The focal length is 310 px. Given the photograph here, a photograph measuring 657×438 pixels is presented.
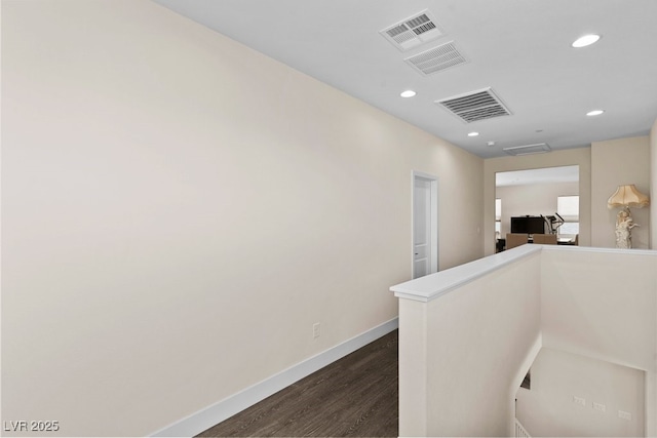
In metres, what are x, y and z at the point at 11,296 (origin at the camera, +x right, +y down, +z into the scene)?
(-1.40, 0.35, 1.39)

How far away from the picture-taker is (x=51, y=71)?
150 centimetres

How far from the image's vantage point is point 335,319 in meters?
3.05

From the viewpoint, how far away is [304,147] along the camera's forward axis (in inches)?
109

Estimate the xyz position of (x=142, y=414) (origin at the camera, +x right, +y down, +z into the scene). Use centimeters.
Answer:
(-106, 111, 178)

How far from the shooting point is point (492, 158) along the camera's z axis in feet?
21.4

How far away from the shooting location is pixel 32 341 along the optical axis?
1.44 metres

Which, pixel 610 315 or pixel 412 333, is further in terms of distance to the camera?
pixel 610 315

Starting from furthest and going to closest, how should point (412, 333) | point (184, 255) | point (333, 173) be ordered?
point (333, 173)
point (184, 255)
point (412, 333)

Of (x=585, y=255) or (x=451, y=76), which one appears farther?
(x=585, y=255)

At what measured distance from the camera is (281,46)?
92.0 inches

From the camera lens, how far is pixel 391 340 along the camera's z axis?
3.59 metres

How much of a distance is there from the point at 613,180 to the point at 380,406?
211 inches

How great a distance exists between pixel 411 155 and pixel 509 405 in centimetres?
297

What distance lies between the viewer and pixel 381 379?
276 centimetres

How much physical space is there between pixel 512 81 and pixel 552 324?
2.99 metres

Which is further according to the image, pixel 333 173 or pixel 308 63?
pixel 333 173

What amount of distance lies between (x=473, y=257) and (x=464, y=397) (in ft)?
15.0

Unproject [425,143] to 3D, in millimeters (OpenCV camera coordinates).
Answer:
(1412, -1105, 4559)

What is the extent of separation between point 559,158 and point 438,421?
19.4 ft

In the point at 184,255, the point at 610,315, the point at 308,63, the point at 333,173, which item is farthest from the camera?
the point at 610,315

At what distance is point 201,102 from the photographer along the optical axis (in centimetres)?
206

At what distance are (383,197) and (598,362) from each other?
4.03 meters
